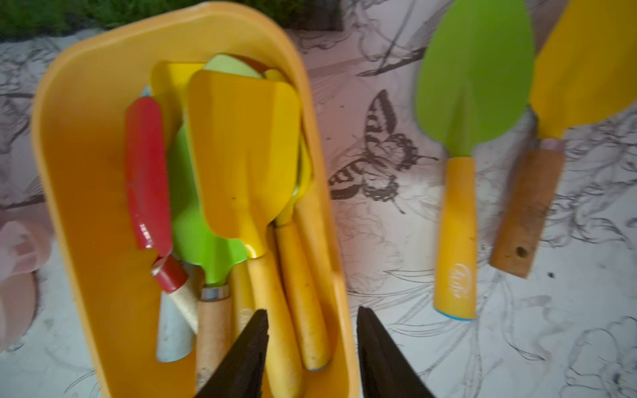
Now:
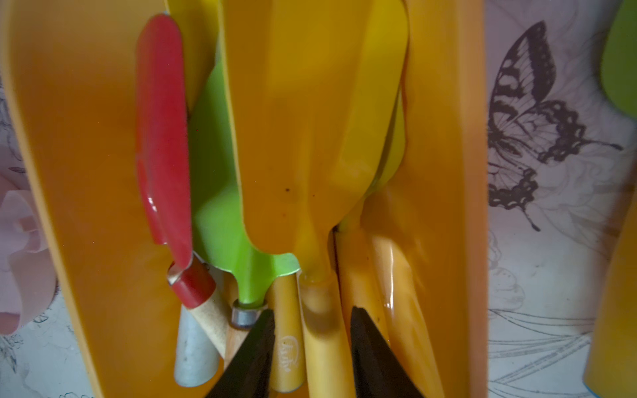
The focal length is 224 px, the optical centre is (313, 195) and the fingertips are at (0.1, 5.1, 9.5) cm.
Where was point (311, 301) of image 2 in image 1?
[255, 270]
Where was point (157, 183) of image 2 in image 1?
[144, 201]
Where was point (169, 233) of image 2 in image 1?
[154, 236]
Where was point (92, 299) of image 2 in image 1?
[93, 295]
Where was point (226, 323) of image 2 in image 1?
[198, 302]
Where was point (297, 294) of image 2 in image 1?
[248, 274]
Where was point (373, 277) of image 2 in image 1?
[302, 256]
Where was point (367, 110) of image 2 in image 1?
[280, 147]
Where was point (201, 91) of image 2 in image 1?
[173, 142]
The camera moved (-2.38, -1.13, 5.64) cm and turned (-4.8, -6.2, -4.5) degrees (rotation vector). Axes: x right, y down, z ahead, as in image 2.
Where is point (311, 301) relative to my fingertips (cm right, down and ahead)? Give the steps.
In image 1: (255, 270)
Lens distortion: small
Corrected for the turn = (255, 270) rotated by (4.8, 6.2, 4.5) degrees = (277, 245)
Parallax in y = 245 - 301 = -56 px
Pixels from centre = 245 - 195 = 50 px
Depth = (focal length * move down - pixels from centre * move ahead) / parallax = (224 * (-1.13) - 50 * 5.64) / (-56) = (-253.12 - 282) / (-56) = -535.12 / (-56) = 9.6 cm
Right of the camera: about -0.1 cm
Down from the camera: about 4.2 cm
From the fingertips = (right, down, depth) - fingertips = (-0.1, 4.2, 9.6) - (0.1, 5.1, 9.5) = (-0.2, -0.9, 0.1) cm
Would the fingertips close on that exact spot? yes
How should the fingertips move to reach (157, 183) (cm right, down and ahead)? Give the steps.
In image 1: (144, 201)
Lens distortion: small
Corrected for the turn = (144, 201) rotated by (4.8, 6.2, 4.5) degrees = (180, 171)
Parallax in x = 180 - 157 = 23 px
Pixels from centre = 180 - 313 = -133 px
Depth = (focal length * move right - pixels from centre * move ahead) / parallax = (224 * (-2.38) - (-133) * 5.64) / 23 = (-533.12 - (-750.12)) / 23 = 217 / 23 = 9.4 cm
Right of the camera = (x - centre x) * depth / focal length = (157 - 313) * 9.4 / 224 = -6.5 cm
Down from the camera = (y - centre y) * depth / focal length = (183 - 195) * 9.4 / 224 = -0.5 cm
From the fingertips = (right, down, depth) - fingertips = (-6.5, -0.5, 9.4) - (0.1, 5.1, 9.5) = (-6.6, -5.6, -0.1) cm
Would the fingertips close on that exact spot? no
